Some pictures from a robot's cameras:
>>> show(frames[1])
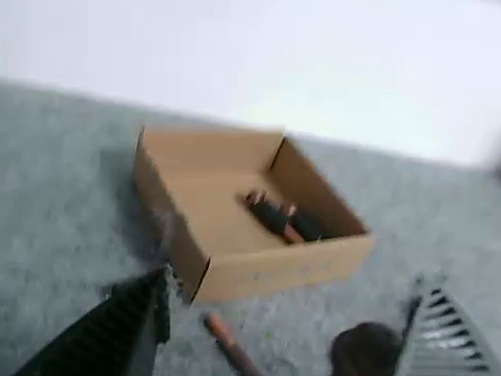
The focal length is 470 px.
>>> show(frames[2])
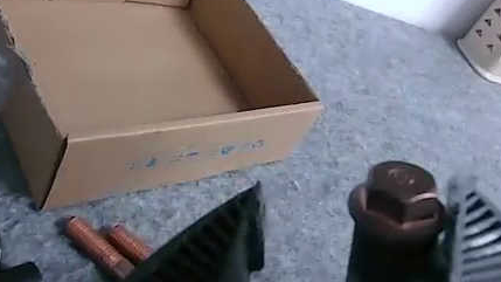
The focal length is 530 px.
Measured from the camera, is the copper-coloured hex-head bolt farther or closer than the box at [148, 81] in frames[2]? closer
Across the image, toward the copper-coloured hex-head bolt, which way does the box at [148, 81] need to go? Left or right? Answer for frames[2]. right
